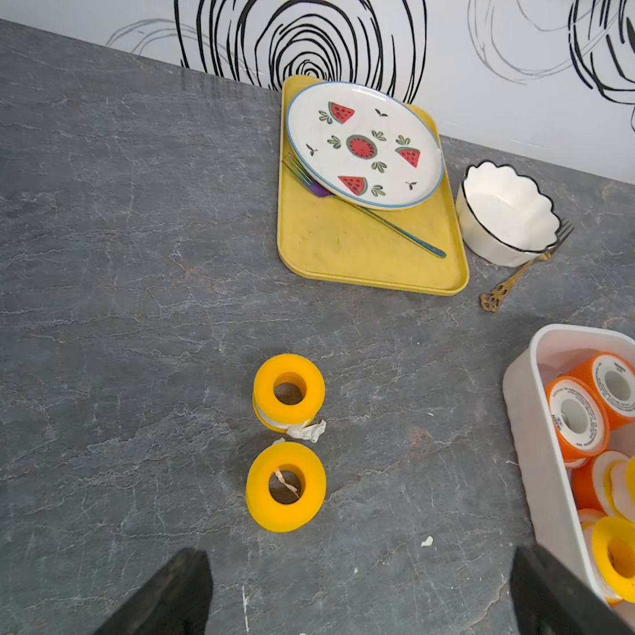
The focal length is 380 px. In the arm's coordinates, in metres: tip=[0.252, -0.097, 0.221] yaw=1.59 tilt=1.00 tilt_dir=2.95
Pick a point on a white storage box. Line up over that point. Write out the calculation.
White storage box: pixel (534, 451)
Spot straight below the gripper: (269, 566)
Error right in the image: about 0.220 m
Error up in the image: about 0.084 m
Image right, in the arm's axes = (cos(yaw), sin(yaw)) = (cos(1.59), sin(1.59)) = (-0.019, 1.000)
Image up, in the arm's axes = (-sin(yaw), cos(yaw)) = (-1.000, -0.019)
Move = error right * image right + error up * image up = 0.220 * (-0.019, 1.000) + 0.084 * (-1.000, -0.019) = (-0.088, 0.218) m
Goal = tip + move = (0.252, -0.097) + (-0.088, 0.218) = (0.164, 0.121) m
Distance to move = sqrt((-0.088)^2 + 0.218^2) = 0.235 m
Already lined up (within 0.02 m)? 0.235 >= 0.02, so no
